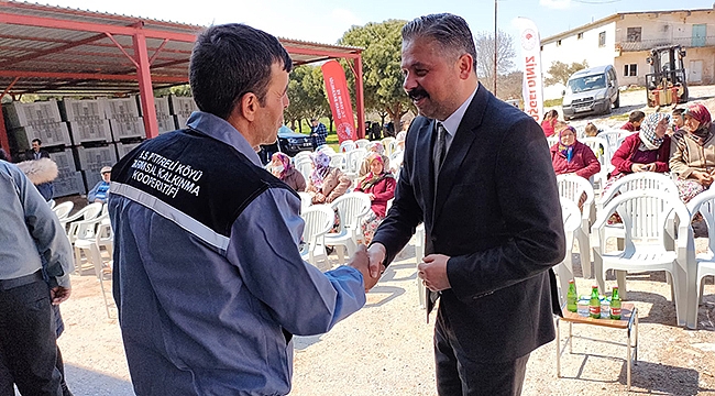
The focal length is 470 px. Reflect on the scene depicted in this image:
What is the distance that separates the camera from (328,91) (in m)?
14.7

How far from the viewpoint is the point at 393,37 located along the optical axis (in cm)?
2780

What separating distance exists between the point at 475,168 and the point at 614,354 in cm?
266

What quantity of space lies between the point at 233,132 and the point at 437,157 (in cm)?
74

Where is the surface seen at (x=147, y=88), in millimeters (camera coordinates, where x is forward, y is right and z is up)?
(9938, -4471, 2335)

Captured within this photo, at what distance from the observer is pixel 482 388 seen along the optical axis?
1504 millimetres

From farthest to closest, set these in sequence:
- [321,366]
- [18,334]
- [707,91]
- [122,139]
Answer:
[707,91]
[122,139]
[321,366]
[18,334]

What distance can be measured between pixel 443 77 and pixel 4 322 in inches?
90.9

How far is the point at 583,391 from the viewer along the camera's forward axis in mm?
2926

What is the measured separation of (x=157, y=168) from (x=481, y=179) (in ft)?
2.95

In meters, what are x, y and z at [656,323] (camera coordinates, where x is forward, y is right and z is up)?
(3.68, 2.36, -0.99)

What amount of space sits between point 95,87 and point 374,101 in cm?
1473

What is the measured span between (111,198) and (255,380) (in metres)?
0.59

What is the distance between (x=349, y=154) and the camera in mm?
11305

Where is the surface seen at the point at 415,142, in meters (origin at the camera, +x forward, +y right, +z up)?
(1.77, 0.22, 0.21)

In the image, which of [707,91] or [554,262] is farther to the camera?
[707,91]

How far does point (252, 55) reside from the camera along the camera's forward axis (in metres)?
1.09

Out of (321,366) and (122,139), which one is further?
(122,139)

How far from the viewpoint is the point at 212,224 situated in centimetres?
99

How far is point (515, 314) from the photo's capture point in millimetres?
1480

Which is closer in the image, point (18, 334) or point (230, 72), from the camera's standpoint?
point (230, 72)

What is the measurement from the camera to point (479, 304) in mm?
1484

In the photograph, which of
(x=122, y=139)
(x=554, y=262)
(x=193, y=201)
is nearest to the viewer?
(x=193, y=201)
